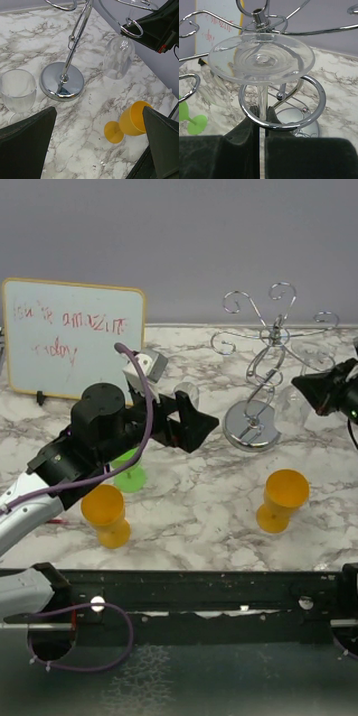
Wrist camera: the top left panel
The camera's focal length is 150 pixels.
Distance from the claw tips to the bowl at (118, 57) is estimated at 8 inches.
